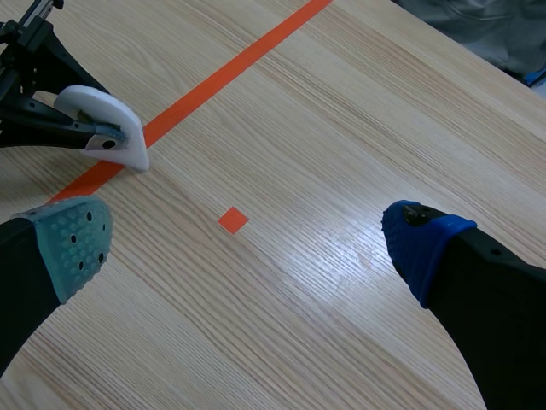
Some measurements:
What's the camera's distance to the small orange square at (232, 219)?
About 30.5 cm.

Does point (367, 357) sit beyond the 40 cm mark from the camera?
Nope.

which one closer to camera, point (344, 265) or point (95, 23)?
It's point (344, 265).

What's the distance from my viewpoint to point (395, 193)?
About 34.6 cm.

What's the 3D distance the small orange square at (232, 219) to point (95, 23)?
Around 28.0 cm.

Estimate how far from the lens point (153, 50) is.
36.8 cm or so.

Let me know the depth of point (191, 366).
25.3 cm.

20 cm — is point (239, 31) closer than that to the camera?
Nope.

